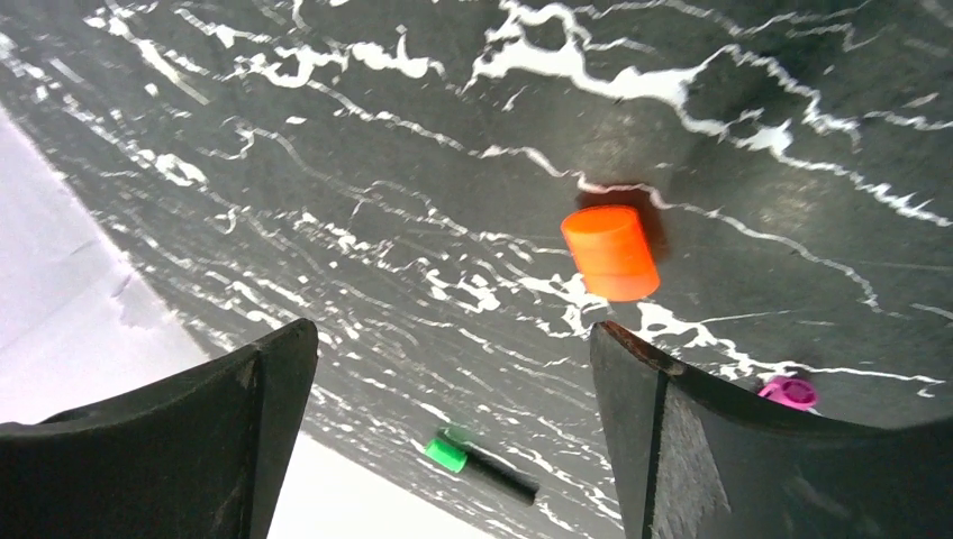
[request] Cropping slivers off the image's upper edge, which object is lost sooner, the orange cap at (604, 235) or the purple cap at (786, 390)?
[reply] the orange cap
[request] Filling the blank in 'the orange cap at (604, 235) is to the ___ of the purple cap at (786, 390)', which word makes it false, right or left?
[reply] right
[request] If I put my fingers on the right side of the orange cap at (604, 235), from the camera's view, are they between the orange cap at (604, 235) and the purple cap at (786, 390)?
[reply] yes
